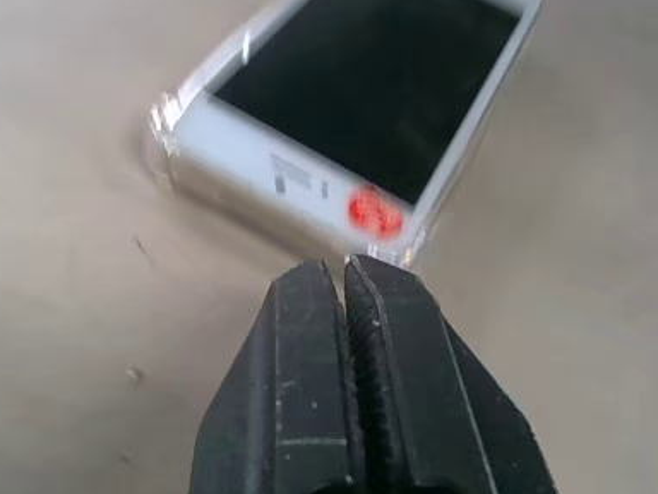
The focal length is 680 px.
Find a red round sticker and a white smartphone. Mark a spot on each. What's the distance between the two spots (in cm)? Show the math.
Red round sticker: pixel (372, 215), depth ≈ 12.7 cm
White smartphone: pixel (331, 124), depth ≈ 14.0 cm
Gap across the image ≈ 2.1 cm
Depth gap = 14.0 − 12.7 = 1.3 cm
Straight-line distance = √(gap across the image² + depth gap²) = √(2.1² + 1.3²) = 2.5 cm
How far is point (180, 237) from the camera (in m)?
0.117
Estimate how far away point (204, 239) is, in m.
0.118
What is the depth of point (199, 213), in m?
0.121
